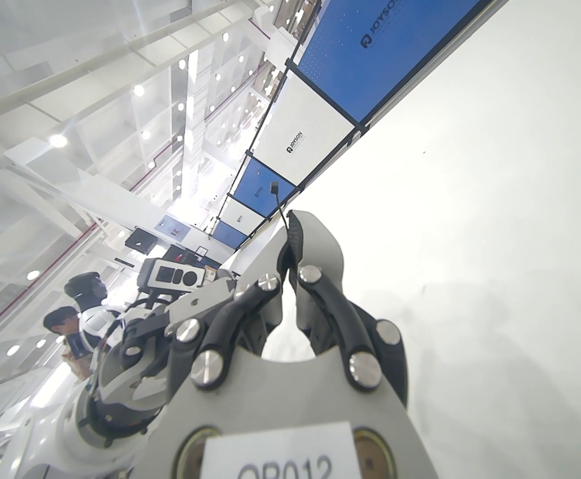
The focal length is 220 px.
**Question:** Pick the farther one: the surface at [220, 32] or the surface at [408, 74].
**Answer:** surface at [220, 32]

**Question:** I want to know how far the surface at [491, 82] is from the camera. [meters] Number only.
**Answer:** 0.22

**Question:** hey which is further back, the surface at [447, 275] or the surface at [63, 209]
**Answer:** surface at [63, 209]

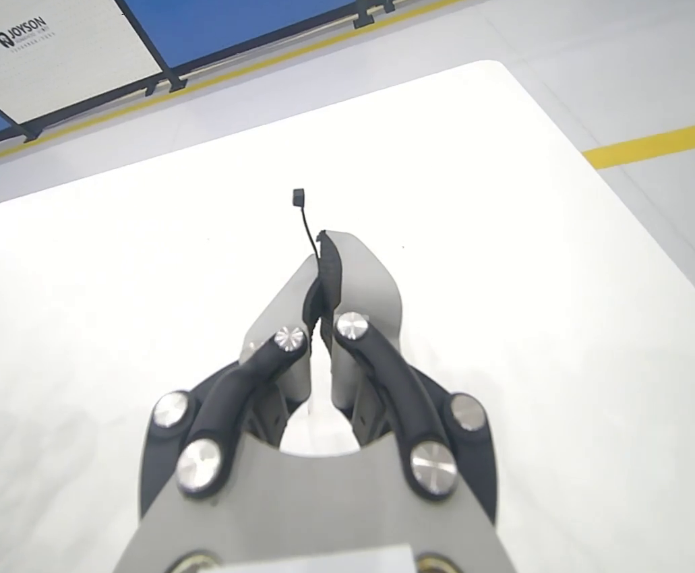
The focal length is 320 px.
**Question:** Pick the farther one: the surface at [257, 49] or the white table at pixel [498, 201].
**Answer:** surface at [257, 49]

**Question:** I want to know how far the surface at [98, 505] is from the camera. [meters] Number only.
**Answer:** 0.26

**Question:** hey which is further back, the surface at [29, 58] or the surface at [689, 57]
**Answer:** surface at [29, 58]

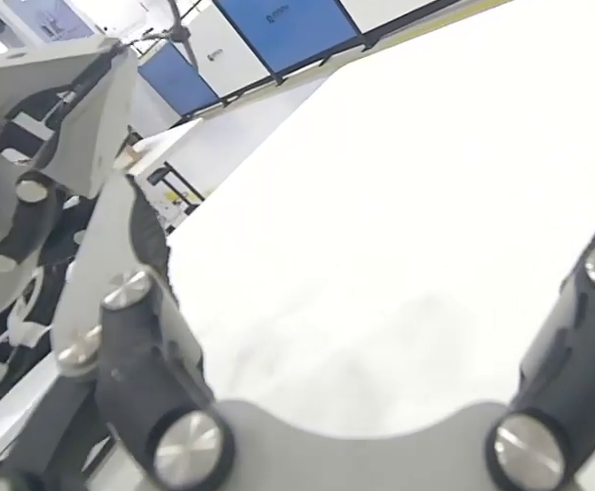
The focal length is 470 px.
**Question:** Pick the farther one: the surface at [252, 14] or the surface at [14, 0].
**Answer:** surface at [14, 0]

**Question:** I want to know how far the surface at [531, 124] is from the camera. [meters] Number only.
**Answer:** 0.29

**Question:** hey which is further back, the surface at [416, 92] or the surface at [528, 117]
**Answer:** surface at [416, 92]

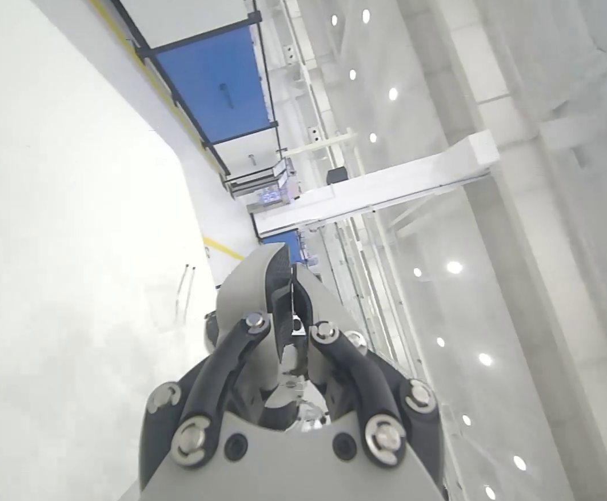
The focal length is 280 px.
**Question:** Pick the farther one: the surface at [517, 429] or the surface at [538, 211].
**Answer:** surface at [517, 429]

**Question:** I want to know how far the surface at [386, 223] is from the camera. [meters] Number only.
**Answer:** 4.60

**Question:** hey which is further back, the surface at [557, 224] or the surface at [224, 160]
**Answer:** surface at [224, 160]

